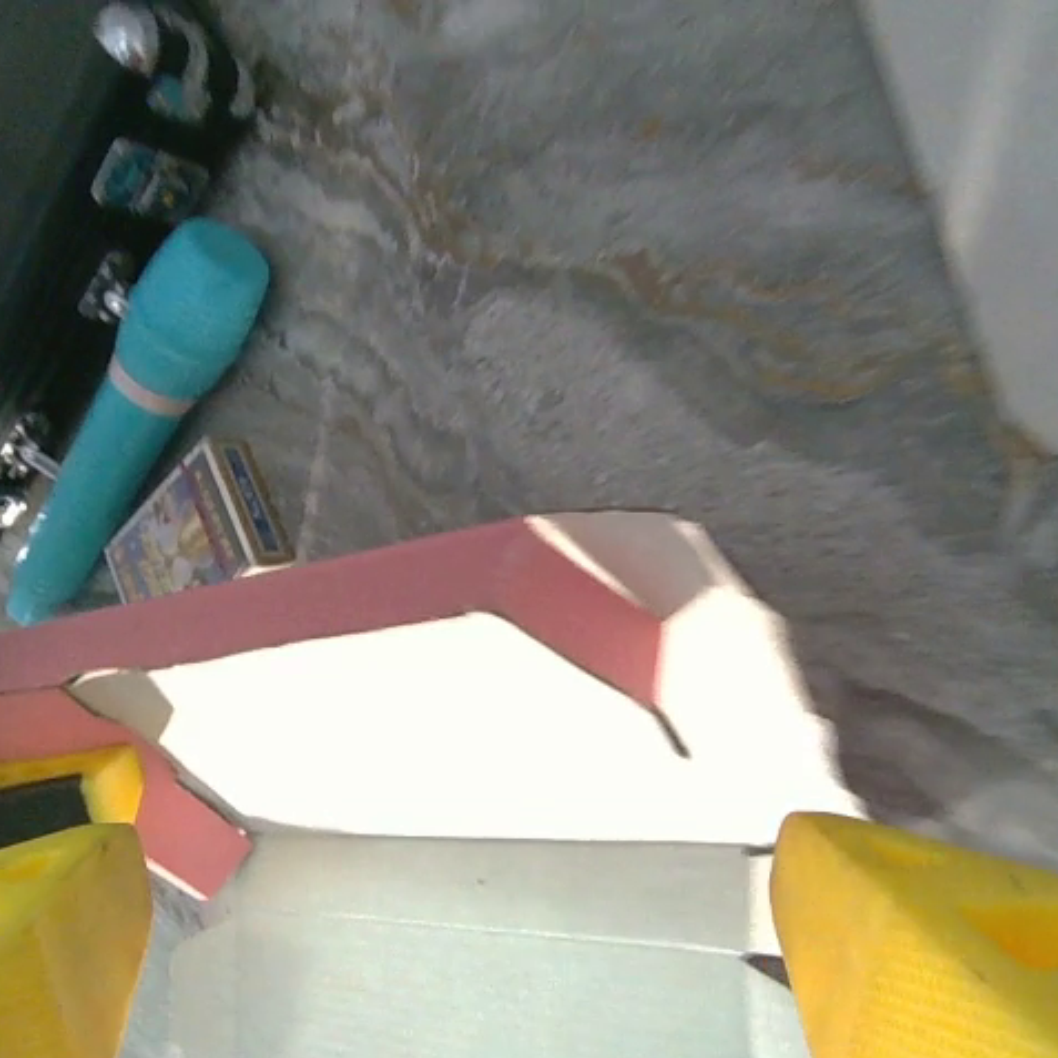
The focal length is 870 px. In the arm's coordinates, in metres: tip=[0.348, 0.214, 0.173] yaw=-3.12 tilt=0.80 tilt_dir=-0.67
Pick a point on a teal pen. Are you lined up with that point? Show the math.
Teal pen: at (138, 411)
Spot straight below the gripper: (849, 683)
Gap right in the image: about -0.251 m
Gap up in the image: about 0.096 m
Image right, in the arm's axes = (cos(yaw), sin(yaw)) = (cos(-3.12), sin(-3.12)) = (-1.000, -0.022)
Image up, in the arm's axes = (-sin(yaw), cos(yaw)) = (0.022, -1.000)
Move = gap right * image right + gap up * image up = -0.251 * (-1.000, -0.022) + 0.096 * (0.022, -1.000) = (0.253, -0.090) m
New position = tip + move = (0.348, 0.214) + (0.253, -0.090) = (0.601, 0.124) m
Distance to move = sqrt(0.253^2 + (-0.090)^2) = 0.269 m
Lined up (within 0.02 m)? 0.269 >= 0.02, so no
